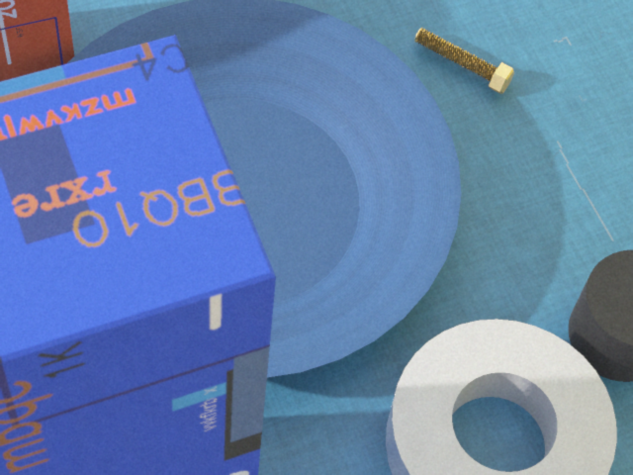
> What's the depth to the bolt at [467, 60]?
530 mm
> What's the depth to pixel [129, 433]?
304 mm
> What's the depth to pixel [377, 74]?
511 mm
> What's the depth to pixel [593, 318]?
461 mm
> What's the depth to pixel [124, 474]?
322 mm
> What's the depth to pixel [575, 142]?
524 mm
